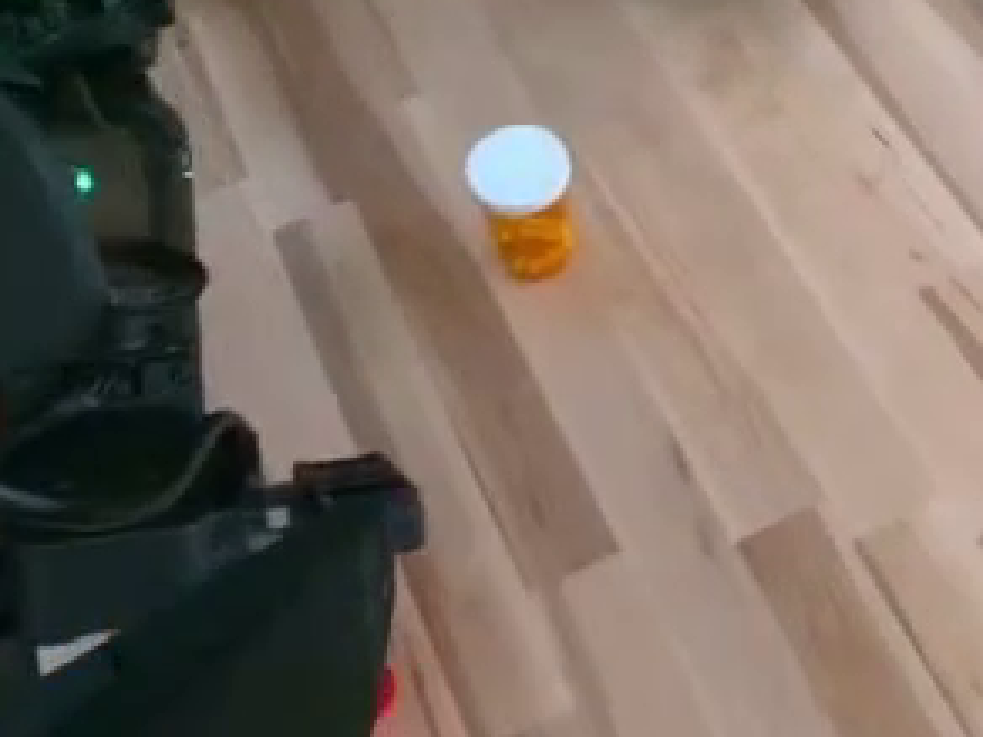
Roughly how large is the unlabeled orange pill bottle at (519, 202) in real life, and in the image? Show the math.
True size ≈ 7.3 cm
Endpoints: (516, 125), (523, 277)
Size in the image = √((523 − 516)² + (277 − 125)²) = 152 px
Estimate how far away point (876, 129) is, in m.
0.556
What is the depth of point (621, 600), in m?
0.455
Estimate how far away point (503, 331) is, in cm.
51.7
